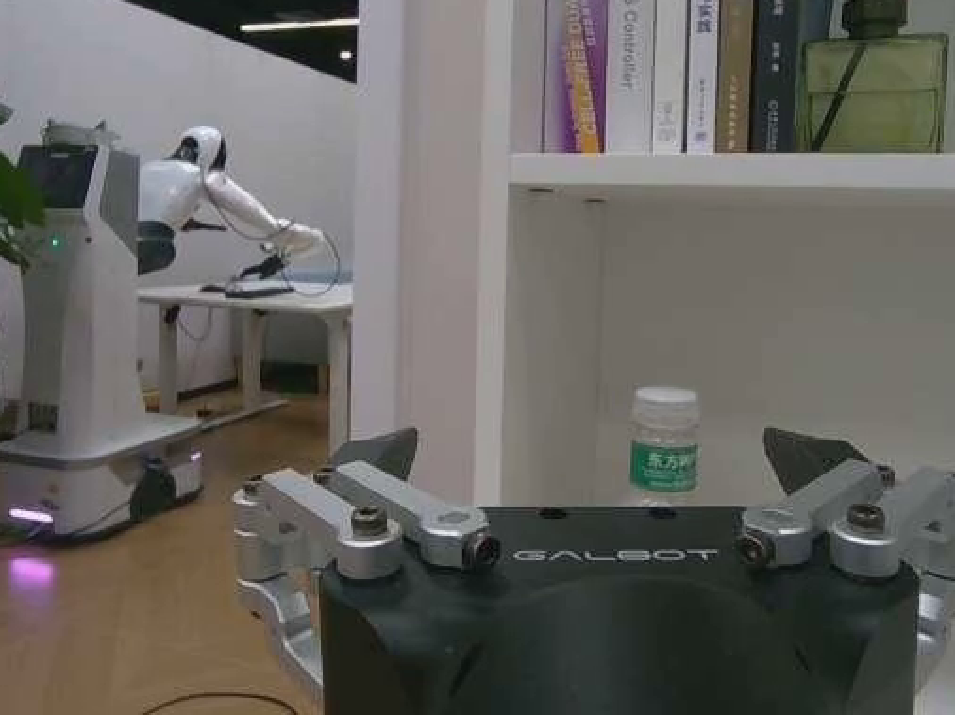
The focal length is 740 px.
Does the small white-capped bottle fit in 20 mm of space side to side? no
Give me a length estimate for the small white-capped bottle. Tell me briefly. Somewhere around 62 mm.
